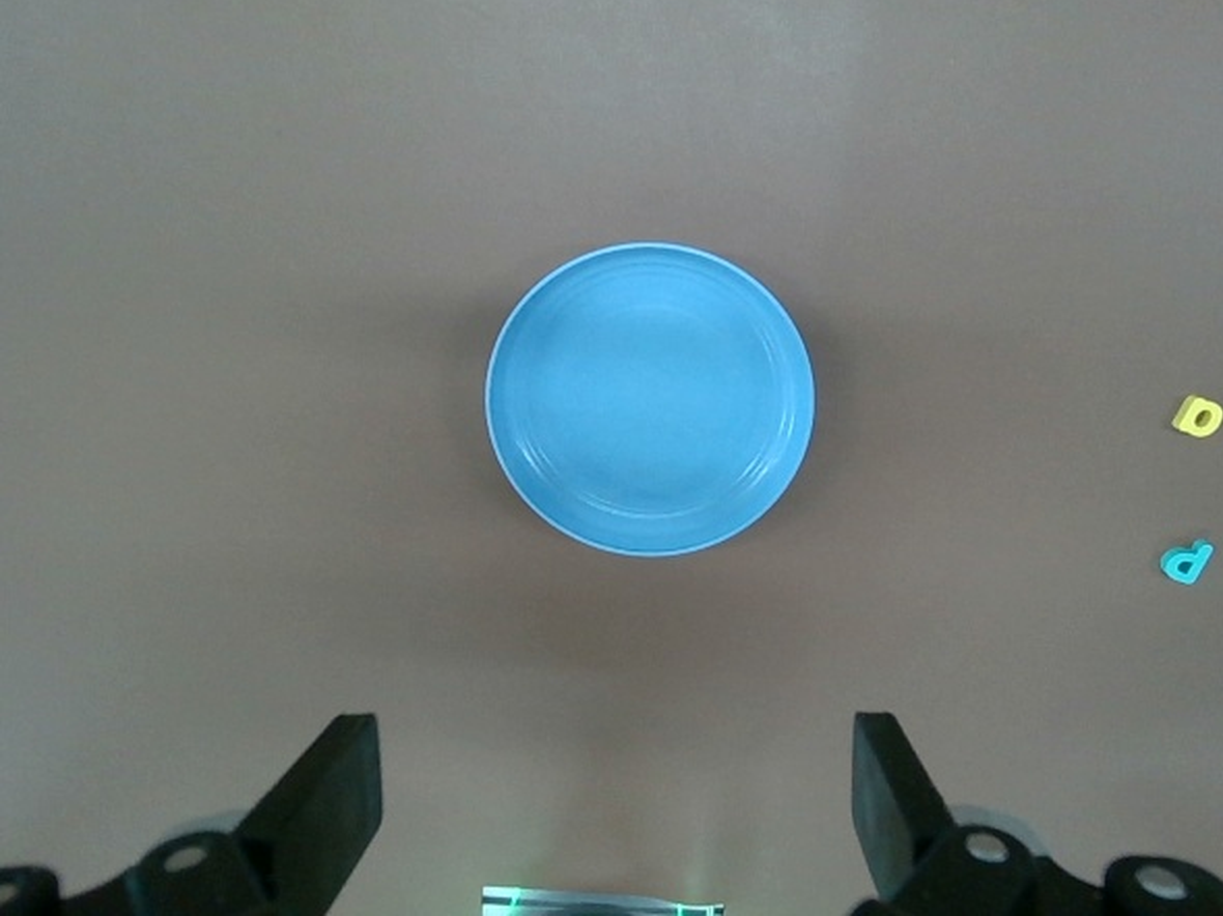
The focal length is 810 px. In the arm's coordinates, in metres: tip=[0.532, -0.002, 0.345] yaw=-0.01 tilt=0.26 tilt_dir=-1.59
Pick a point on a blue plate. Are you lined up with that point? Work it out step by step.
Blue plate: at (653, 394)
Where the gripper would land: (651, 333)
Offset right in the picture ≈ 0.000 m
Offset up in the picture ≈ -0.039 m
Picture right, in the arm's axes = (cos(yaw), sin(yaw)) = (cos(-0.01), sin(-0.01)) = (1.000, -0.010)
Picture up, in the arm's axes = (-sin(yaw), cos(yaw)) = (0.010, 1.000)
Move = offset right × picture right + offset up × picture up = 0.000 × (1.000, -0.010) + (-0.039) × (0.010, 1.000) = (0.000, -0.039) m
New position = tip + move = (0.532, -0.002) + (0.000, -0.039) = (0.532, -0.041) m
Distance to move = √(0.000² + (-0.039)²) = 0.039 m
Lined up (within 0.02 m)? 0.039 ≥ 0.02, so no
